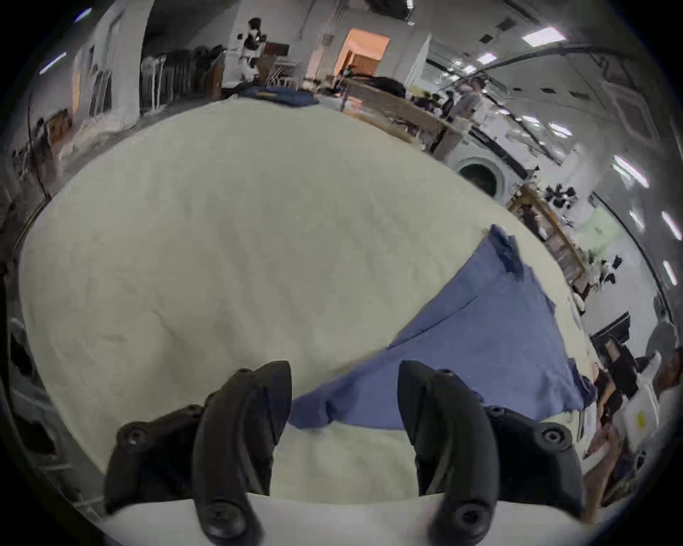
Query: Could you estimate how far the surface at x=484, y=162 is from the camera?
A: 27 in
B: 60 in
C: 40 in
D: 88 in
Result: C
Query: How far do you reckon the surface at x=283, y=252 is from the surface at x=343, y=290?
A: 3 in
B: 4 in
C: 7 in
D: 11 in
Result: A
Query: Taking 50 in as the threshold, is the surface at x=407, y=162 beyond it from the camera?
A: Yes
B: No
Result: B
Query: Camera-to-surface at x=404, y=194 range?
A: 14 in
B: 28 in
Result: A
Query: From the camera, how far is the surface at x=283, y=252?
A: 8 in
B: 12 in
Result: A
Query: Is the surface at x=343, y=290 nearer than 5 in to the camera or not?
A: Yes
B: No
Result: B
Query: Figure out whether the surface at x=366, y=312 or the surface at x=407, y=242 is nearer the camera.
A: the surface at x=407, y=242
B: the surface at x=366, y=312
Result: B
